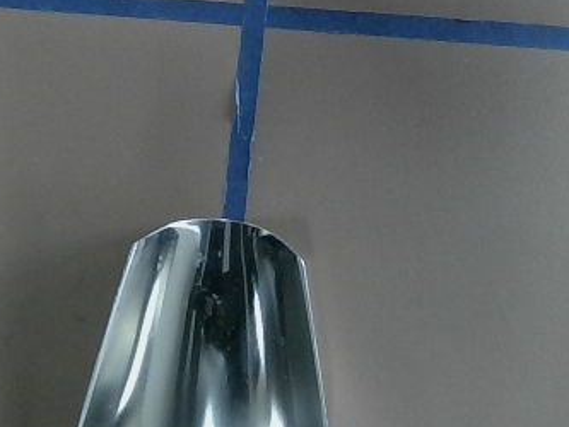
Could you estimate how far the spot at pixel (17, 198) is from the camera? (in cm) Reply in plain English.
From the viewpoint of this photo, the spot at pixel (17, 198) is 34.1 cm away.
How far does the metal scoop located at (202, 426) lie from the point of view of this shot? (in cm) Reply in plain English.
From the lens, the metal scoop located at (202, 426) is about 31.3 cm away.
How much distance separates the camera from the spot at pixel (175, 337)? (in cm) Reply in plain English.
Along the camera's viewing axis, the spot at pixel (175, 337) is 31.9 cm out.
